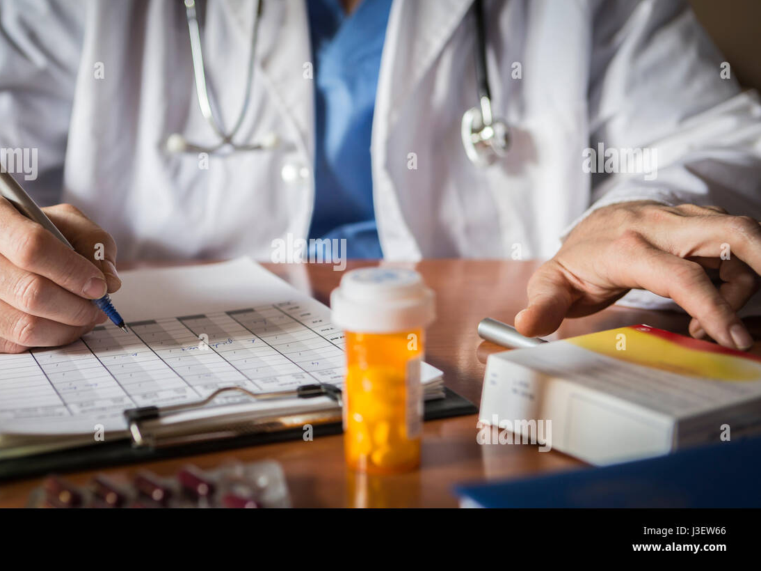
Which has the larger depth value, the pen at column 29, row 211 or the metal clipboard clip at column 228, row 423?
The pen, I'd say.
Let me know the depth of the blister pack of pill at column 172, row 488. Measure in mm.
Around 386 millimetres.
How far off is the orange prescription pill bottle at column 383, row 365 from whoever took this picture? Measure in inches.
Close to 16.4 inches.
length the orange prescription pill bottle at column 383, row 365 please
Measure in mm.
It comes to about 83 millimetres.
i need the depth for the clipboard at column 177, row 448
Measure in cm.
The clipboard at column 177, row 448 sits about 44.8 centimetres away.
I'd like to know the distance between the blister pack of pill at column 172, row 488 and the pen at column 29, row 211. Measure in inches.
About 9.0 inches apart.
